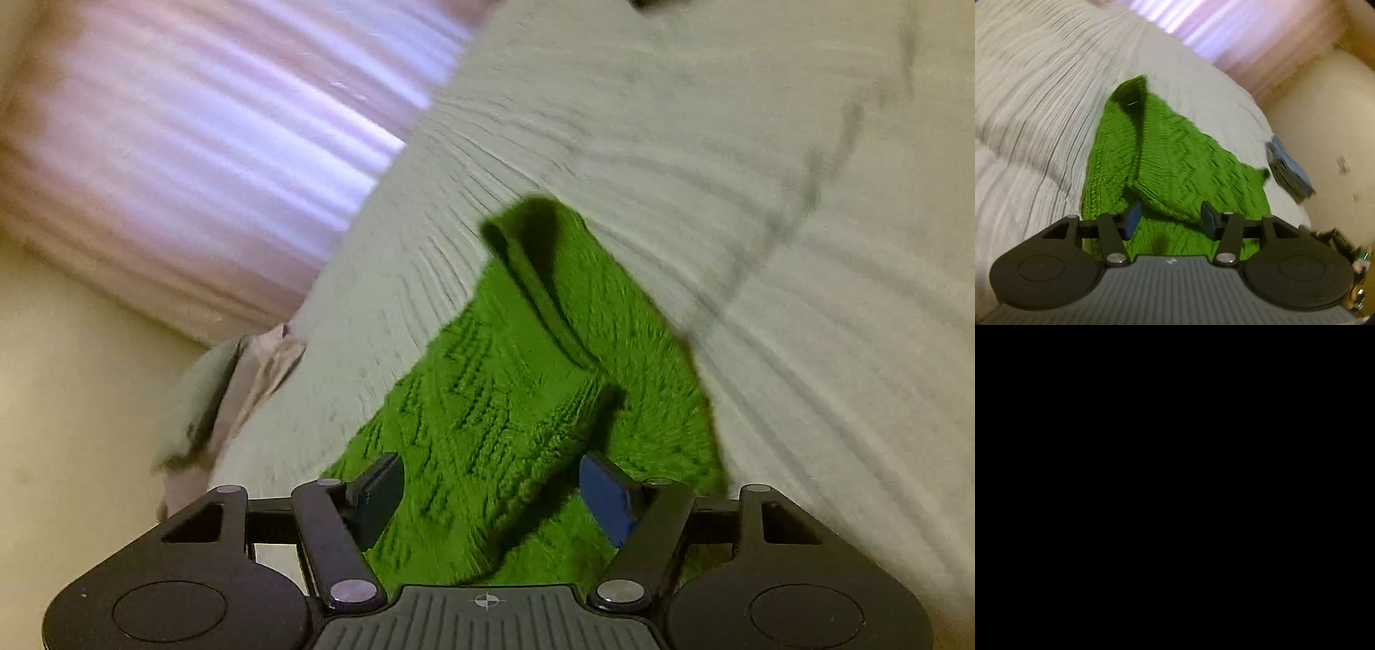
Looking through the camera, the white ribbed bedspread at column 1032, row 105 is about 15 cm away.
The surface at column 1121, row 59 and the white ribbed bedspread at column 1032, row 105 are 31 cm apart.
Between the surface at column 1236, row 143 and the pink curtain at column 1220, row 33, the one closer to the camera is the surface at column 1236, row 143.
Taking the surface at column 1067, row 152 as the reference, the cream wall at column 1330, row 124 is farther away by 126 cm.
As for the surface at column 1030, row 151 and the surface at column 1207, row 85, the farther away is the surface at column 1207, row 85.
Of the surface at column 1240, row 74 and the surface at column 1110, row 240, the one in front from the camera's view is the surface at column 1110, row 240.
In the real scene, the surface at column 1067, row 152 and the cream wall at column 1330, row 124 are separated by 222 cm, point to point.
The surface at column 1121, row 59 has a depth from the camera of 40 cm.
